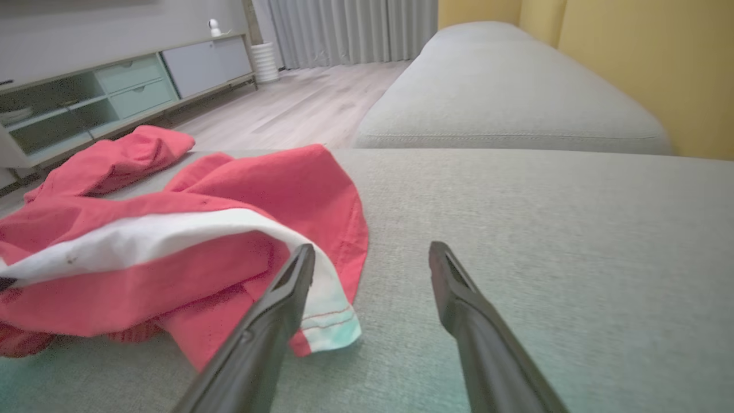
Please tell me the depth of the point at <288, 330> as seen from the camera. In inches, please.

3.2

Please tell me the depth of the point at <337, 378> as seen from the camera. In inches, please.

5.5

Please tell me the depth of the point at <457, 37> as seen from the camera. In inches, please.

55.6

